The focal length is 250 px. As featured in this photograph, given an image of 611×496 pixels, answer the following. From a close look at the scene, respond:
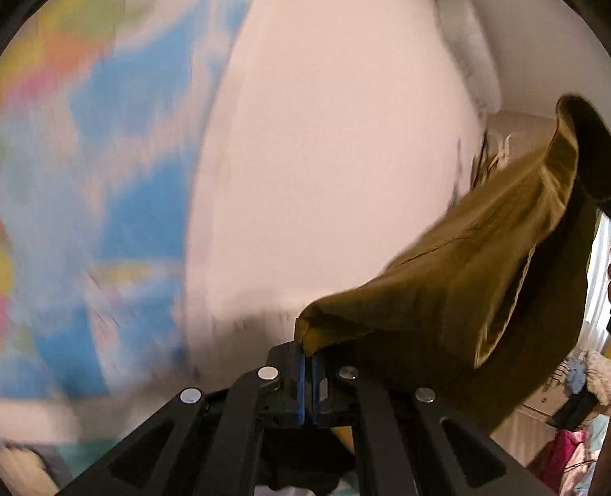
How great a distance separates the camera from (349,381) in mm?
74

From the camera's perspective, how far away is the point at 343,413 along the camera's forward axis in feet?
0.211

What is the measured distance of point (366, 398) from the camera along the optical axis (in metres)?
0.063

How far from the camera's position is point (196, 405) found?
59 millimetres

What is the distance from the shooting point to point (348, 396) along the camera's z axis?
0.072m

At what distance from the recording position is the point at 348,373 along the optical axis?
7.8 centimetres

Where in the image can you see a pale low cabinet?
[545,408]
